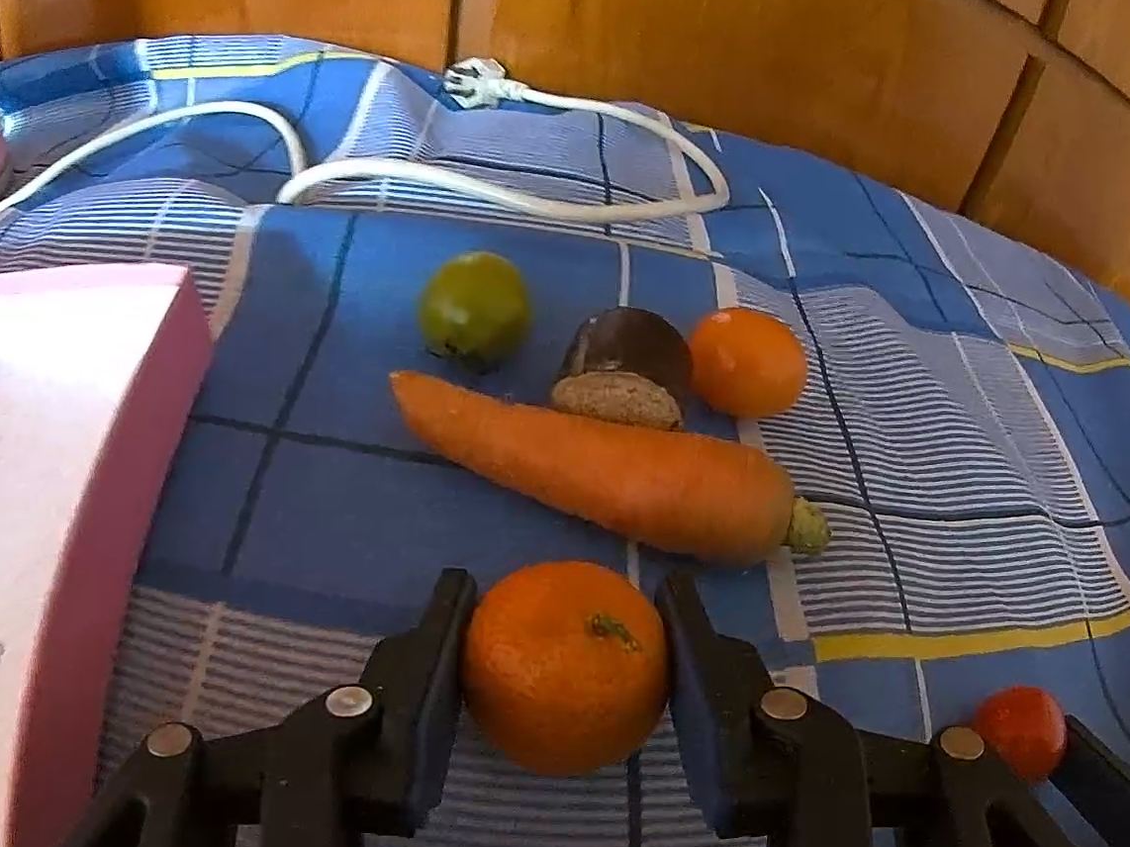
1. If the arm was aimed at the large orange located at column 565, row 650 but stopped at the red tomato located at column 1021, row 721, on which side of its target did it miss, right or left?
right
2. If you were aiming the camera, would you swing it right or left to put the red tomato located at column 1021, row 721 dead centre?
right
